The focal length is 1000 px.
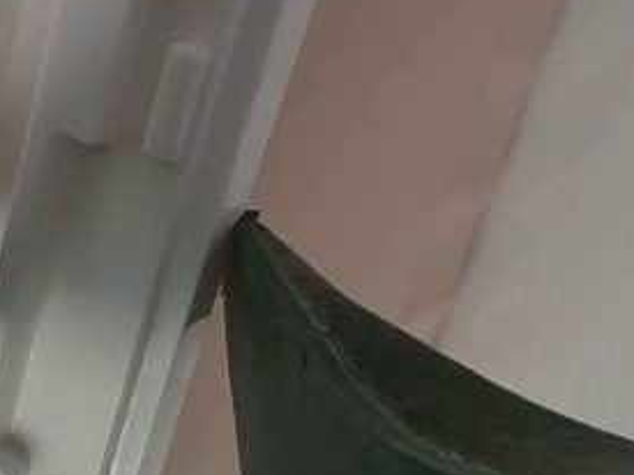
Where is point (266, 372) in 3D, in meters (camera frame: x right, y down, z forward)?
(-0.006, 0.015, 0.116)

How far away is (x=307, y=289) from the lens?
0.376ft

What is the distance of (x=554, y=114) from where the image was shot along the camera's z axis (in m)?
0.251

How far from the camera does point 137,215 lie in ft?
0.430

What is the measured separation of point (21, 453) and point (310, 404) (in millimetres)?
70

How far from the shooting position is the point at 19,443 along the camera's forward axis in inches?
5.83

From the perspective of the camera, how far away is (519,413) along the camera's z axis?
0.086m

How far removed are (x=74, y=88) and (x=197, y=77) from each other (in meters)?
0.017

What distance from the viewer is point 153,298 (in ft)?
0.440

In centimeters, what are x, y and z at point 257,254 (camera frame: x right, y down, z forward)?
(-0.8, 0.2, 12.6)

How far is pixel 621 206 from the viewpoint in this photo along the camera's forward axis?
245 mm

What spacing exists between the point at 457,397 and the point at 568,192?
17.2 cm

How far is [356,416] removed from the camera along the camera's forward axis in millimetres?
83

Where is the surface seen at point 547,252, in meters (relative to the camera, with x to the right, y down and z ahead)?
(0.053, 0.003, 0.258)

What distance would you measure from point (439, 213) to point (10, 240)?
13.5 cm

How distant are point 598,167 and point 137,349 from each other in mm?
145

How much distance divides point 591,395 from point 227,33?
0.166 m

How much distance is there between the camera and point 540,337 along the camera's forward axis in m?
0.263
